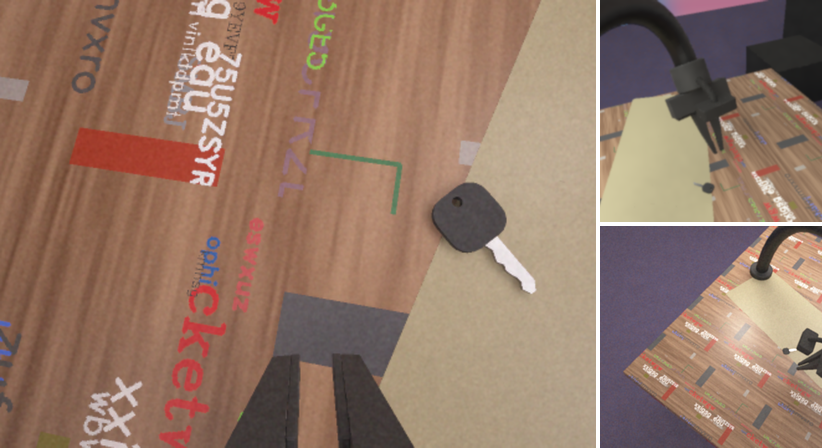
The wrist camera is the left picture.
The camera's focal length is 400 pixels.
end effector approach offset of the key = 44 millimeters.
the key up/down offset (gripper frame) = 26 millimeters up.
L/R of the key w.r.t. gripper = Right.
